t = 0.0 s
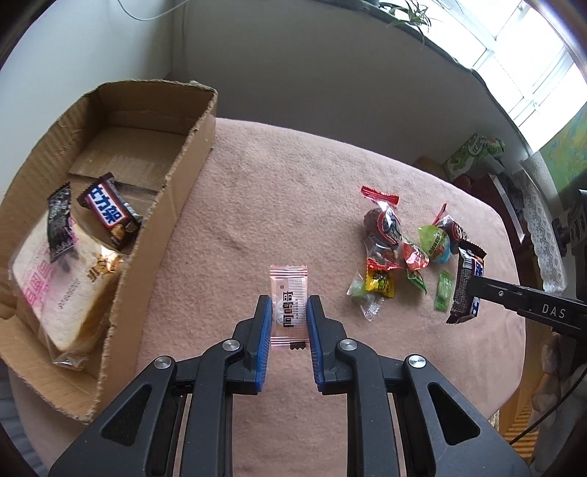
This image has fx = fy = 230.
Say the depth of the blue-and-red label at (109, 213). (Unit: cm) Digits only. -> 13.0
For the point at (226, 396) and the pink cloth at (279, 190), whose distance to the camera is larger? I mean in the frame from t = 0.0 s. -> pink cloth at (279, 190)
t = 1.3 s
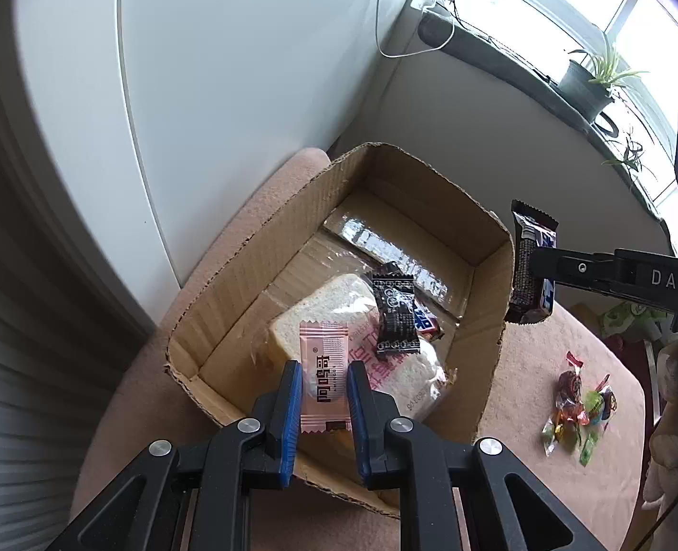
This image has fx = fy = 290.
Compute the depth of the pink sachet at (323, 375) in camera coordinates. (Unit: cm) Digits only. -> 11.6
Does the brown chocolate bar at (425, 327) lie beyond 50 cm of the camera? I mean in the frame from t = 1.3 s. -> No.
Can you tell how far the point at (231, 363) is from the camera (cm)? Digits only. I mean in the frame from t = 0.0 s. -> 7.1
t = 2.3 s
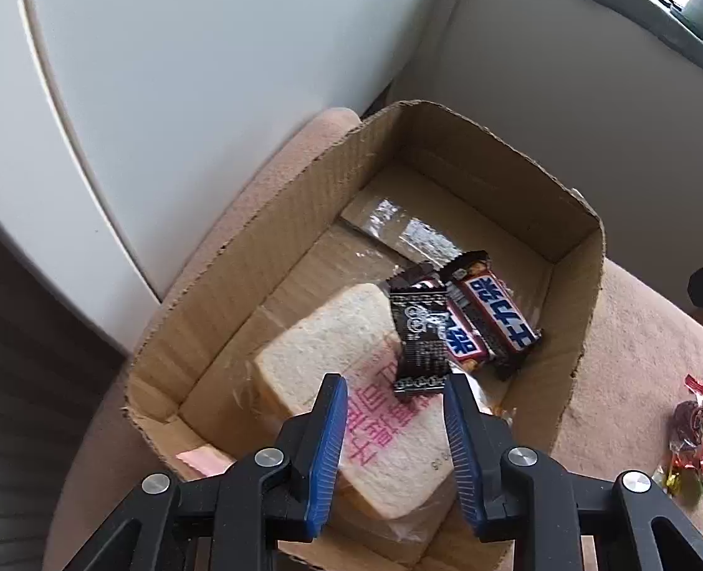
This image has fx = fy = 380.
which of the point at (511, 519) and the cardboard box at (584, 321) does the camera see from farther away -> cardboard box at (584, 321)
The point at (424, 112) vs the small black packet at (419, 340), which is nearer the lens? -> small black packet at (419, 340)
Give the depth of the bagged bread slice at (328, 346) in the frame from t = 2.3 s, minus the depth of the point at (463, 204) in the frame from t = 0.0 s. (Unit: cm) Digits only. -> -12.3
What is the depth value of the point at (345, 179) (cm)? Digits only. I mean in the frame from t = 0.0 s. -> 23.4
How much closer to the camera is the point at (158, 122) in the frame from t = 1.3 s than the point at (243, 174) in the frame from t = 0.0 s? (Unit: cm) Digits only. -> 9.5
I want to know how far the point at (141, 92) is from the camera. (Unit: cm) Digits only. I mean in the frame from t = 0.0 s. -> 15.0
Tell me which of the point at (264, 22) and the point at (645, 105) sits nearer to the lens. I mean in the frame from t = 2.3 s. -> point at (264, 22)
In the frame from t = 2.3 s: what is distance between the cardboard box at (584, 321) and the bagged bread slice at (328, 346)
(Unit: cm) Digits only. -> 14.0
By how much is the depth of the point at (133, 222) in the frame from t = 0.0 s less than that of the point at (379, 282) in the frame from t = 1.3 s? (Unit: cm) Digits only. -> 4.6
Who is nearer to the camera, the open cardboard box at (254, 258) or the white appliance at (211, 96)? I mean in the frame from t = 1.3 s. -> white appliance
